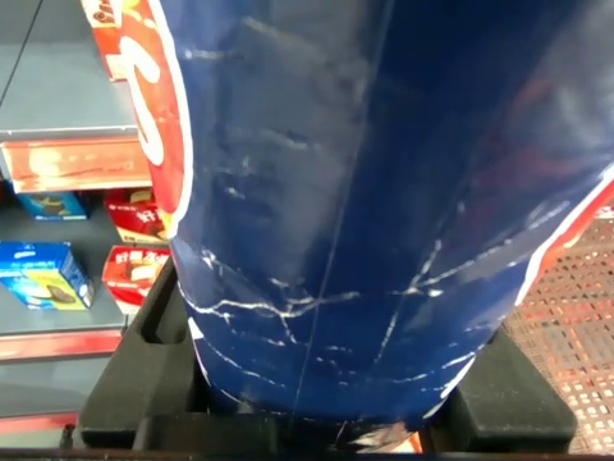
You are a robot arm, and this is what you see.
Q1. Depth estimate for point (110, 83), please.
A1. 33.2 centimeters

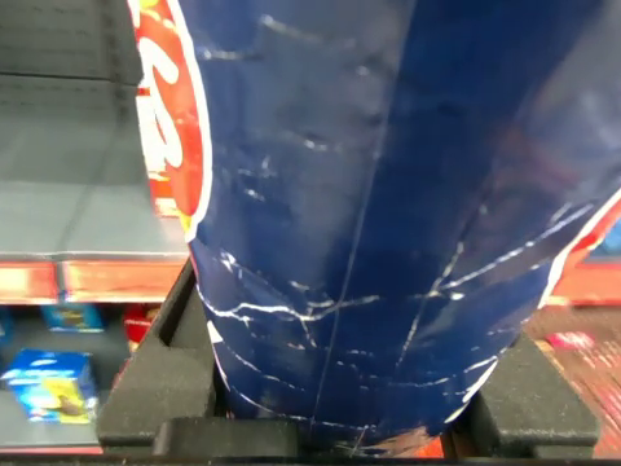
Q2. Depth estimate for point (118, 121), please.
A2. 57.3 centimeters

